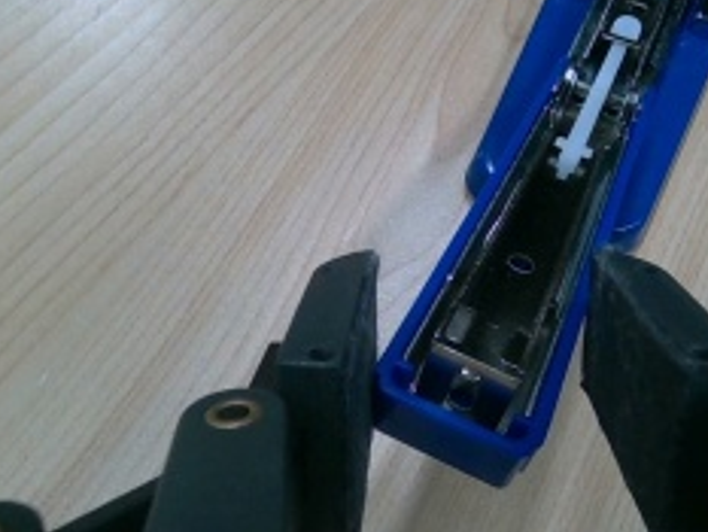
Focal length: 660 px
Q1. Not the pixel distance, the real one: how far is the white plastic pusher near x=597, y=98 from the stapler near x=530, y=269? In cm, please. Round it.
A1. approx 6 cm

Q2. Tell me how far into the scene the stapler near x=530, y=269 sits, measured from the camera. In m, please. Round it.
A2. Its depth is about 0.12 m.

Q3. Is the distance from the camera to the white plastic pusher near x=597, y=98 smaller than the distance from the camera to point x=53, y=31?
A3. yes

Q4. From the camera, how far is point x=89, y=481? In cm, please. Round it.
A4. Roughly 15 cm from the viewpoint.

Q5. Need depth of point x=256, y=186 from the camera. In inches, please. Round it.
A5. About 7 in from the camera.

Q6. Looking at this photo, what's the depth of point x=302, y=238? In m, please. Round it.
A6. Maybe 0.17 m.

